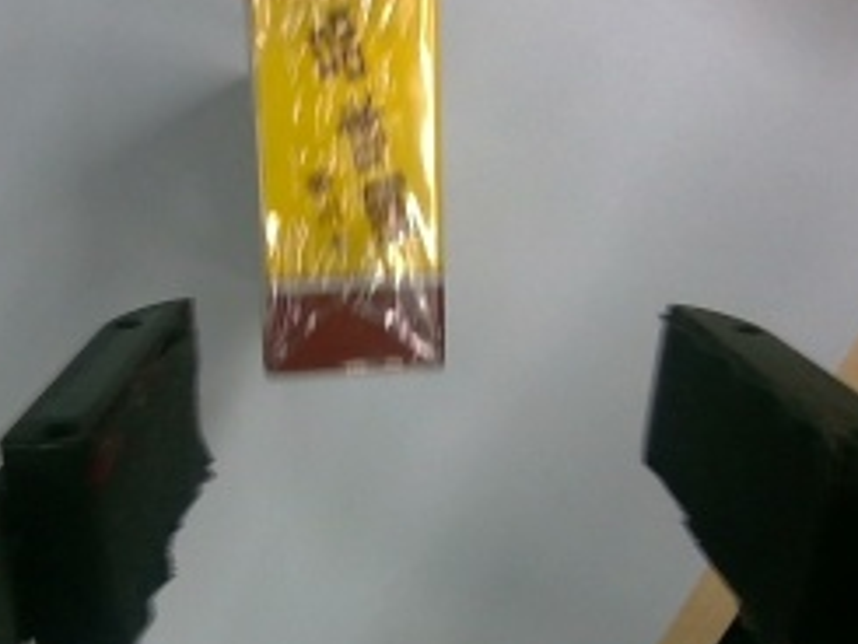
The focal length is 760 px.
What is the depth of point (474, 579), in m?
0.23
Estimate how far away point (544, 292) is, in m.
0.22
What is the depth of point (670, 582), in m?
0.24
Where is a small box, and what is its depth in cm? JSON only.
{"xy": [348, 141], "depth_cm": 9.3}
